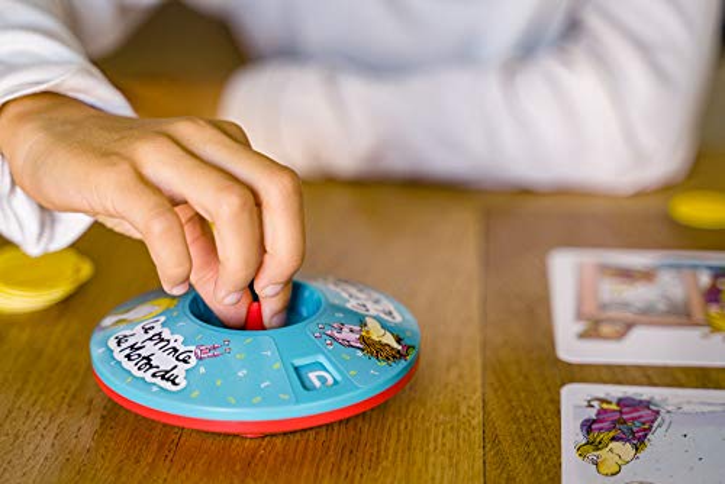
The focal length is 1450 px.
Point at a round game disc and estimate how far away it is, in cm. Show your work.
Location: (255, 365)
Edge pixels: (93, 368), (418, 351)
Size in pixels = √((418 − 93)² + (368 − 351)²) = 325 px
Physical size ≈ 13.0 cm
Distance from the camera = focal length × physical size / size in pixels = 1450 × 13.0 / 325 = 58.0 cm
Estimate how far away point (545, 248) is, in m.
0.792
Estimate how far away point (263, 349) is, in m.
0.580
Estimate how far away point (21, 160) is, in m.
0.630
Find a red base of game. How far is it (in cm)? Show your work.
Location: (258, 423)
Edge pixels: (113, 400), (412, 377)
Size in pixels = √((412 − 113)² + (400 − 377)²) = 300 px
Physical size ≈ 11.5 cm
Distance from the camera = focal length × physical size / size in pixels = 1450 × 11.5 / 300 = 55.6 cm
